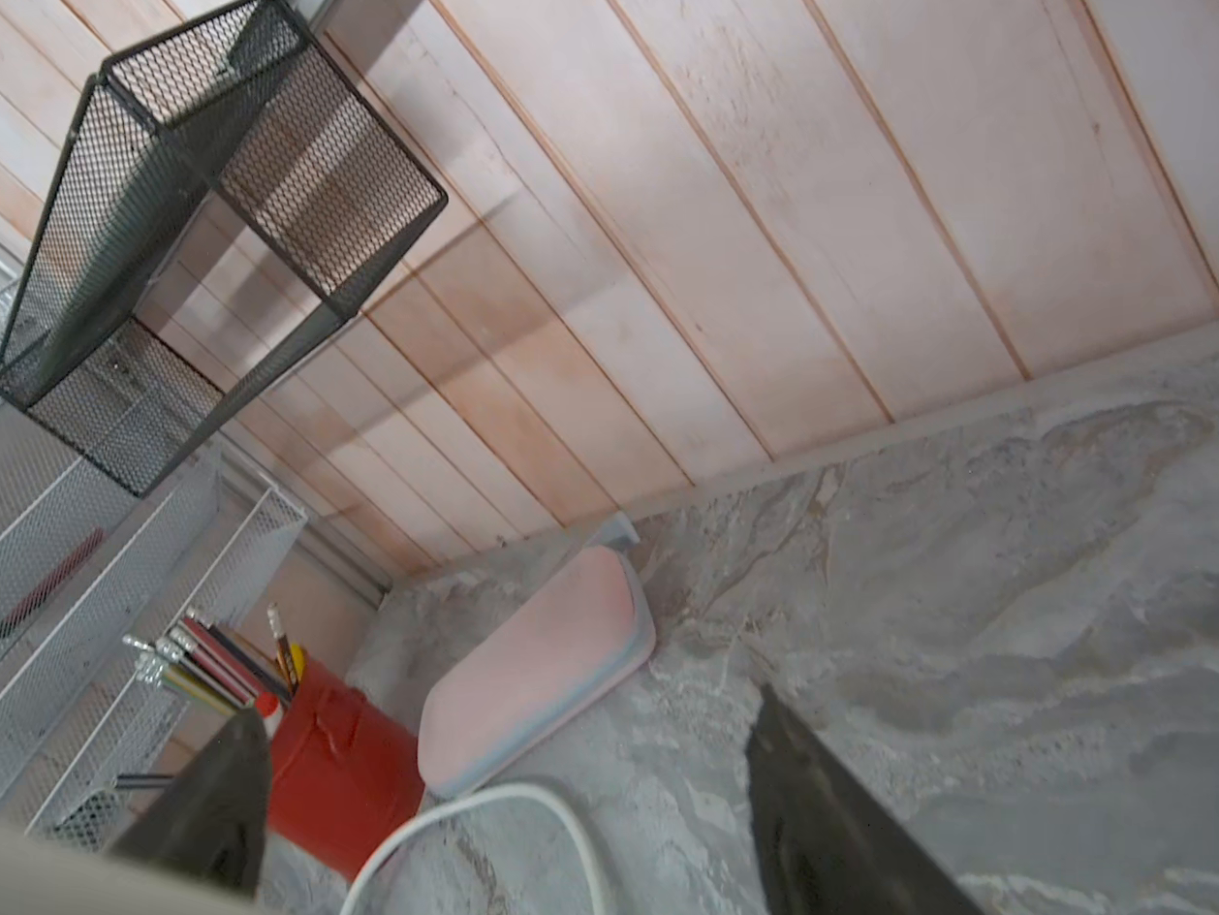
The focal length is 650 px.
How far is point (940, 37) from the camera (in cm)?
27.9
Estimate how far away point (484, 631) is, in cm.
53.2
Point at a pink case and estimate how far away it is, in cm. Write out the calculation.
Location: (574, 642)
Endpoints: (422, 775), (639, 582)
Size in pixels = √((639 - 422)² + (775 - 582)²) = 290 px
Actual size ≈ 17.7 cm
Distance from the camera = focal length × actual size / size in pixels = 650 × 17.7 / 290 = 39.7 cm
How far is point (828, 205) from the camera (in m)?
0.337
